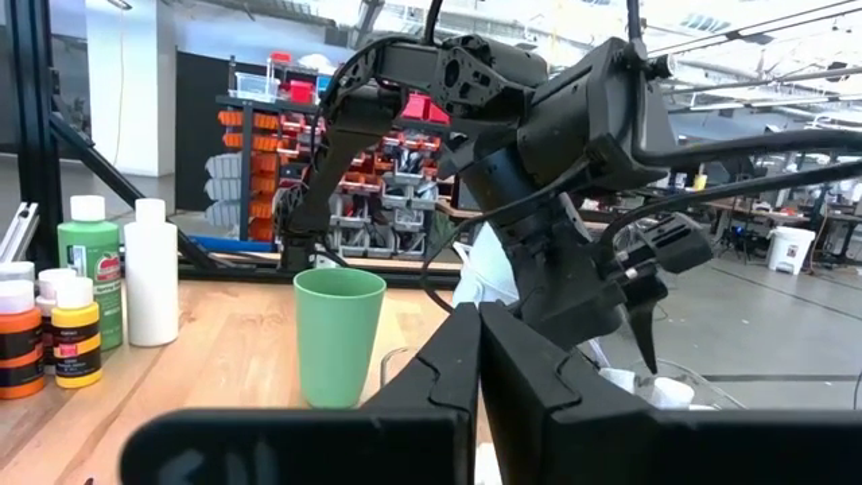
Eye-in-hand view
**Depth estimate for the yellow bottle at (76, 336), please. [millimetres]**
394

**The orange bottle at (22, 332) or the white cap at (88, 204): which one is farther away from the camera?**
white cap

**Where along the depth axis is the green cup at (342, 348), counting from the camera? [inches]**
15.6

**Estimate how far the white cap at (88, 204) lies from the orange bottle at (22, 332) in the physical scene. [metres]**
0.134

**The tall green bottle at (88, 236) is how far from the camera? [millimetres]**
435

